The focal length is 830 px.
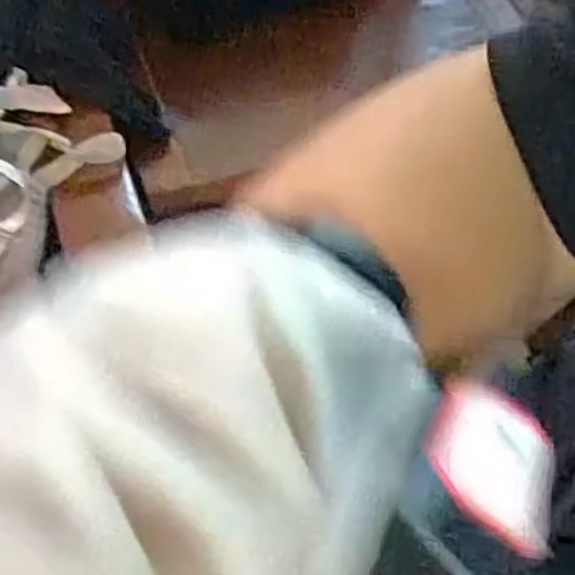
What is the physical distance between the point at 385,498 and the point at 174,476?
4.4 centimetres

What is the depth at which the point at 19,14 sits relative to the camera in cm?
80.6

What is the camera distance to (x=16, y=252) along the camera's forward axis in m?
0.69

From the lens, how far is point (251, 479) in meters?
0.16

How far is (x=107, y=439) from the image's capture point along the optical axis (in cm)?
13.8

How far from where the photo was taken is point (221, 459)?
0.15m

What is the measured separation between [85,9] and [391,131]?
0.69 m

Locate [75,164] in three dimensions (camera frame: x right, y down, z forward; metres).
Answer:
(-0.195, -0.113, 0.735)

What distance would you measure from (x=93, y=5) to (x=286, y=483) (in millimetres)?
794

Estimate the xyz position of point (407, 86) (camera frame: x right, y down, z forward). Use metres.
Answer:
(0.036, -0.061, 0.251)

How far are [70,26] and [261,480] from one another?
2.553 ft

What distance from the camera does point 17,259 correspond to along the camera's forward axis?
0.69m

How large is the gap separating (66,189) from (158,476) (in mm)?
635

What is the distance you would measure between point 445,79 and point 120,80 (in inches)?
26.74

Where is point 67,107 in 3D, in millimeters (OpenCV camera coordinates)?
(-211, -173, 765)

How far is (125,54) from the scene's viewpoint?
87.1 cm

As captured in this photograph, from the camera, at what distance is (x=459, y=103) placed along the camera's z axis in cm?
24.7

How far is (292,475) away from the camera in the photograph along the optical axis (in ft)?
0.53
